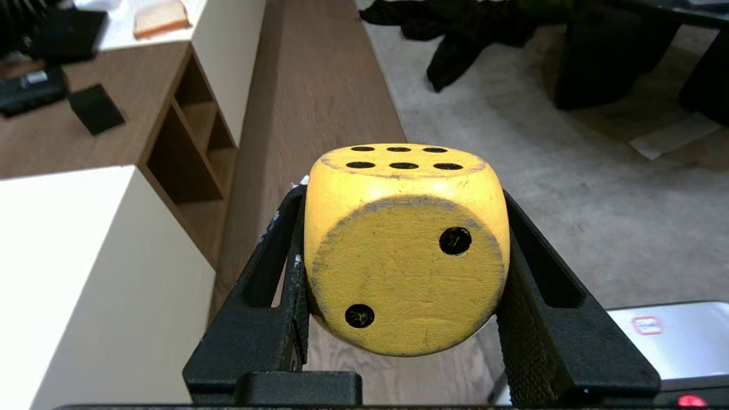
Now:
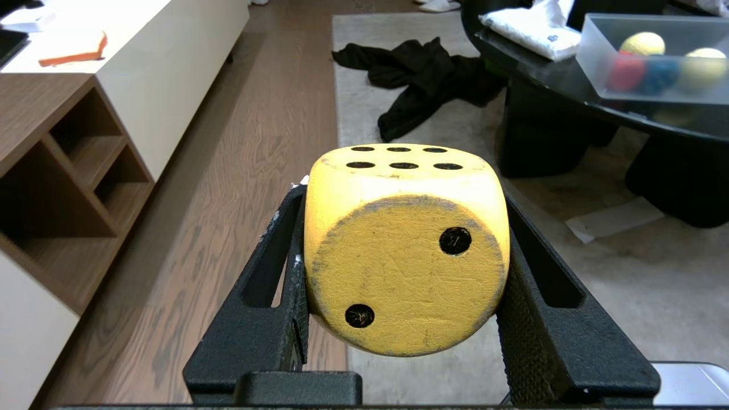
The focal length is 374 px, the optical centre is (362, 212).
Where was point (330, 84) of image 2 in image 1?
[365, 43]
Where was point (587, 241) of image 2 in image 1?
[653, 157]
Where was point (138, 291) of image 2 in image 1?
[244, 250]
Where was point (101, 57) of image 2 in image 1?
[189, 23]
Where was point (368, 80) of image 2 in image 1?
[402, 34]
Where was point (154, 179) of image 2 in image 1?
[236, 143]
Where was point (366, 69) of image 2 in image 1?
[398, 24]
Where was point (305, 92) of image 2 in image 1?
[342, 53]
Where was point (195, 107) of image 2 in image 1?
[250, 76]
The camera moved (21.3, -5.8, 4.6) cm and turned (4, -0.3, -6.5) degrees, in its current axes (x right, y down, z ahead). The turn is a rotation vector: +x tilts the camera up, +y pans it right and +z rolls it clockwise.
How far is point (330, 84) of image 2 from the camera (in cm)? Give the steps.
Same point in image 1: (365, 43)
Lens distortion: small
Without the rotation = (365, 43) rotated by (-4, 0.3, 6.5) degrees = (384, 75)
Parallax in x = 384 - 330 = 54 px
Pixels from centre = 384 - 362 = 22 px
Depth = (focal length × move right - pixels from centre × move ahead) / parallax = (374 × 21.3 - 22 × 4.6) / 54 = (7966.2 - 101.2) / 54 = 7865 / 54 = 145.6 cm
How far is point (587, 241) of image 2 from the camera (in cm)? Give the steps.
Same point in image 1: (653, 157)
Lens distortion: small
Without the rotation = (653, 157) rotated by (-4, 0.3, 6.5) degrees = (658, 216)
Parallax in x = 658 - 587 = 71 px
Pixels from centre = 658 - 362 = 296 px
Depth = (focal length × move right - pixels from centre × move ahead) / parallax = (374 × 21.3 - 296 × 4.6) / 71 = (7966.2 - 1361.6) / 71 = 6604.6 / 71 = 93.0 cm
